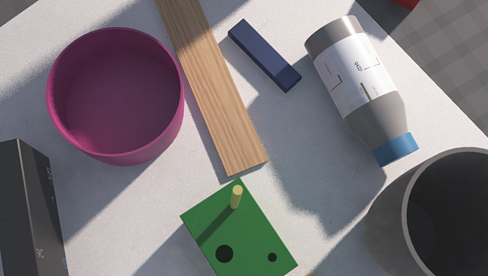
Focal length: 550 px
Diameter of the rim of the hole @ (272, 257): 0.6 centimetres
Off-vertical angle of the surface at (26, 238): 90°
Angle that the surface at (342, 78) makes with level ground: 42°
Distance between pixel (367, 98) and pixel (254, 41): 9.8 centimetres
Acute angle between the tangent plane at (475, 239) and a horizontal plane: 83°
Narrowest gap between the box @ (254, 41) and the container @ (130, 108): 5.3 centimetres
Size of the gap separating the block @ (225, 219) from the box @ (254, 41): 8.0 centimetres
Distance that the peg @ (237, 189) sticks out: 6.8 centimetres
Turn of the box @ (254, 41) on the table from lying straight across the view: 47°
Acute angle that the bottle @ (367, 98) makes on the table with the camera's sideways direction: 64°
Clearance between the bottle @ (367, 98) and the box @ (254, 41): 1.2 centimetres
